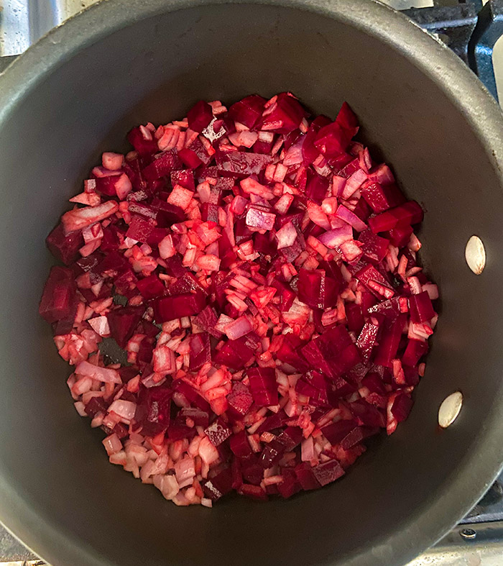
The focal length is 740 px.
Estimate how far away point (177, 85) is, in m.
0.321
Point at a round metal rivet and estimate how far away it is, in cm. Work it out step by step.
Location: (476, 254)
Edge pixels: (473, 236), (478, 275)
Span in the image = √((478 − 473)² + (275 − 236)²) = 39 px
Physical span ≈ 1.5 cm
Depth = focal length × physical span ÷ span in the image = 740 × 1.5 ÷ 39 = 28.5 cm
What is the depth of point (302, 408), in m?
0.320
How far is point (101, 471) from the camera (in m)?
0.311
